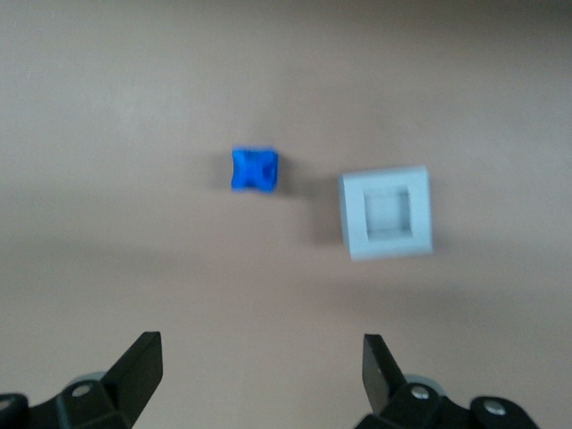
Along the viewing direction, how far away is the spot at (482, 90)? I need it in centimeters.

42.2cm

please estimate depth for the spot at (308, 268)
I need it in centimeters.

45.8cm

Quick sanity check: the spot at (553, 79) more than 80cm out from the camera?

nope

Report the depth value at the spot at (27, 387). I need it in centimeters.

48.6cm

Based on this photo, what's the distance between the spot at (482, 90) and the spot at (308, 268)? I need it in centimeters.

31.2cm

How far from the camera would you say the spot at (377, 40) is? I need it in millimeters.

417mm

